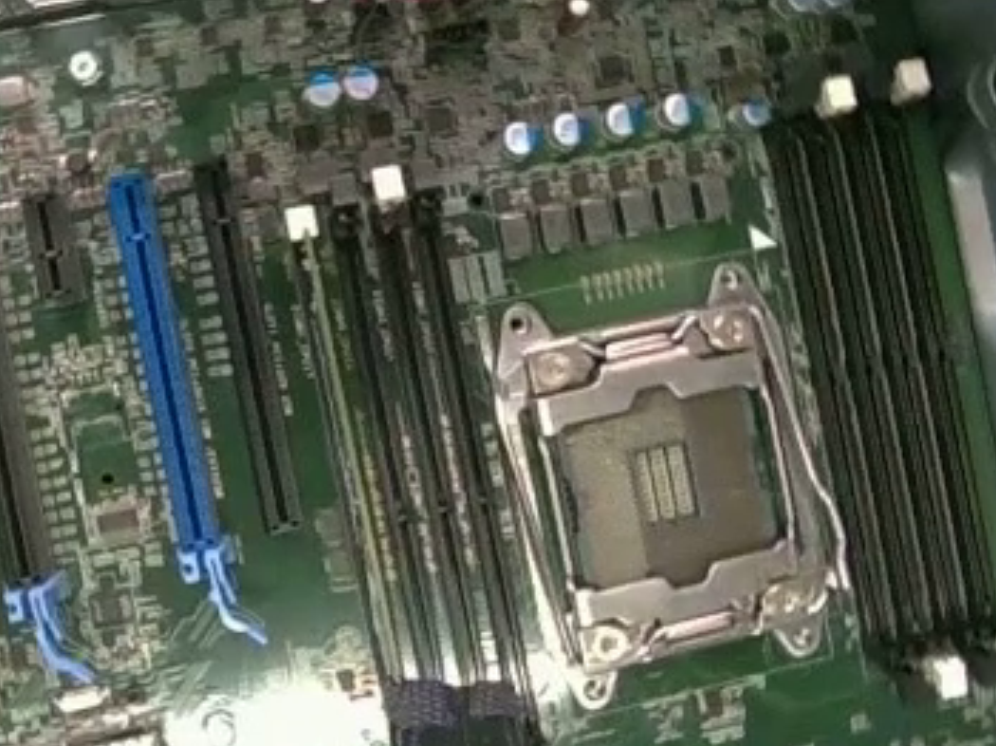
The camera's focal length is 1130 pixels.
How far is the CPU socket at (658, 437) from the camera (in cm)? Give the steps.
Physical span ≈ 8.4 cm
Endpoints: (630, 321), (708, 645)
Span in the image = √((708 − 630)² + (645 − 321)²) = 333 px
Depth = focal length × physical span / span in the image = 1130 × 8.4 / 333 = 28.5 cm
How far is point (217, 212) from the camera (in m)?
0.27
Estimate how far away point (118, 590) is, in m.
0.27
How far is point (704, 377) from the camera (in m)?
0.28
